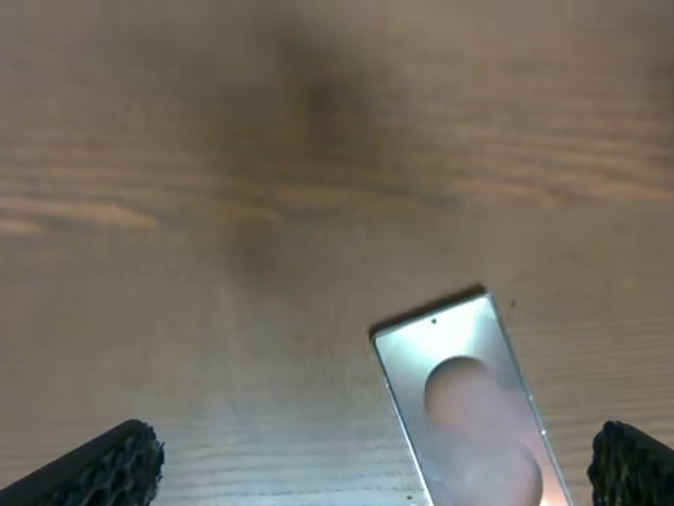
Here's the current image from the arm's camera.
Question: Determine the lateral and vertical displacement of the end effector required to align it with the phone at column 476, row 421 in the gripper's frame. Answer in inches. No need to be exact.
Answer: right by 2 inches / down by 5 inches

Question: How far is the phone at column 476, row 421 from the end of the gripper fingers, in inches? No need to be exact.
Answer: 8 inches

